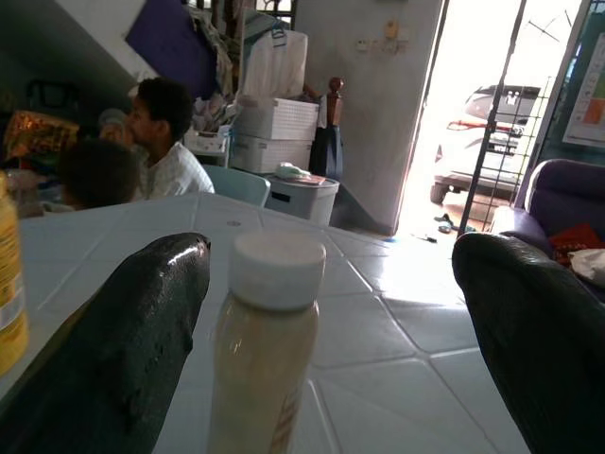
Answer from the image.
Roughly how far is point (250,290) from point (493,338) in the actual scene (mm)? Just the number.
84
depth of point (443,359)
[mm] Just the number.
345
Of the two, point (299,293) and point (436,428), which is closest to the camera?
point (299,293)
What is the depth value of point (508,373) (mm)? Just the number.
78
